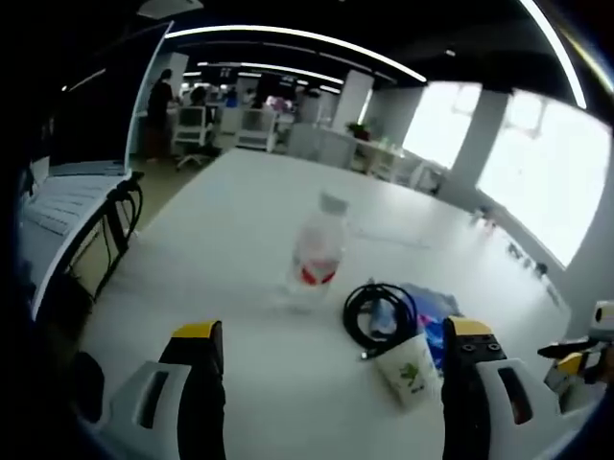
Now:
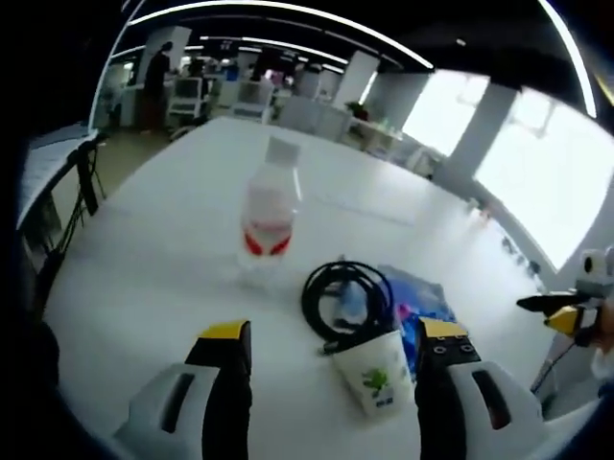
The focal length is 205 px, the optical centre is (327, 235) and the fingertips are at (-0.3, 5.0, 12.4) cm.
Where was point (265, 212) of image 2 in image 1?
[321, 251]
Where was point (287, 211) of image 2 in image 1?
[337, 249]
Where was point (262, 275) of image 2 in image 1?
[310, 300]
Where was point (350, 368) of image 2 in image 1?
[389, 367]
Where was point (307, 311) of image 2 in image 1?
[348, 326]
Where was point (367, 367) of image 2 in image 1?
[403, 363]
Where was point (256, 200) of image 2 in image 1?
[311, 241]
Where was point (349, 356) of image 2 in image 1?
[388, 358]
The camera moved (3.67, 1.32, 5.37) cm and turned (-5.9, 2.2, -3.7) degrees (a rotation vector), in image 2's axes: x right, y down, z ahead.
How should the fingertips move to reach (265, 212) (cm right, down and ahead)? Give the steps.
In image 1: (321, 251)
Lens distortion: small
With the camera's turn undone = (321, 251) rotated by (5.9, -2.2, 3.7) degrees = (313, 229)
Disparity in x = 313 − 265 = 48 px
Pixels from centre = 313 − 327 = -14 px
Depth = (focal length × move right − pixels from centre × move ahead) ÷ disparity = (205 × 3.67 − (-14) × 5.37) ÷ 48 = (752.35 − (-75.18)) ÷ 48 = 827.53 ÷ 48 = 17.2 cm
Right of the camera ≈ -5.4 cm
Down from the camera ≈ -2.0 cm
Offset = (right, down, depth) − fingertips = (-5.4, -2.0, 17.2) − (-0.3, 5.0, 12.4) = (-5.1, -7.0, 4.8) cm
Would the fingertips close on that exact spot? no
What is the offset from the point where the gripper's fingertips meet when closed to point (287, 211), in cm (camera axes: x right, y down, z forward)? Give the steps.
In image 1: (337, 249)
Lens distortion: small
With the camera's turn undone = (337, 249) rotated by (5.9, -2.2, 3.7) degrees = (329, 228)
Disparity in x = 329 − 287 = 42 px
Pixels from centre = 329 − 327 = 2 px
Depth = (focal length × move right − pixels from centre × move ahead) ÷ disparity = (205 × 3.67 − 2 × 5.37) ÷ 42 = (752.35 − 10.74) ÷ 42 = 741.61 ÷ 42 = 17.7 cm
Right of the camera = (x − centre x) × depth ÷ focal length = (287 − 327) × 17.7 ÷ 205 = -3.5 cm
Down from the camera = (y − centre y) × depth ÷ focal length = (211 − 235) × 17.7 ÷ 205 = -2.1 cm
Offset = (right, down, depth) − fingertips = (-3.5, -2.1, 17.7) − (-0.3, 5.0, 12.4) = (-3.2, -7.1, 5.3) cm
Would the fingertips close on that exact spot? no
